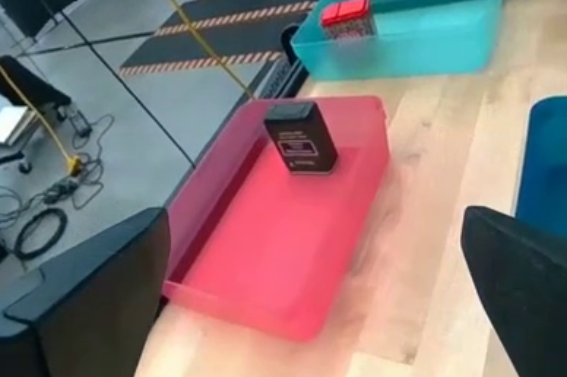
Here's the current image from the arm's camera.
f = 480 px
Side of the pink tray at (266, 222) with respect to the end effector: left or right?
left
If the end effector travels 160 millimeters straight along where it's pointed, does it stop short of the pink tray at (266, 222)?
yep
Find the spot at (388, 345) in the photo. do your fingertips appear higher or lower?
higher
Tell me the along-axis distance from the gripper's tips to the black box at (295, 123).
~38.2 centimeters
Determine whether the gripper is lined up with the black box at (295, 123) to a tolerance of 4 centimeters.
nope
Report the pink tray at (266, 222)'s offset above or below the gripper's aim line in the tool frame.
down: 19.2 centimeters
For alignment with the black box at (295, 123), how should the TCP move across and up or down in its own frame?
right: 1.7 centimeters, then down: 8.6 centimeters
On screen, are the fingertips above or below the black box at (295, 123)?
below
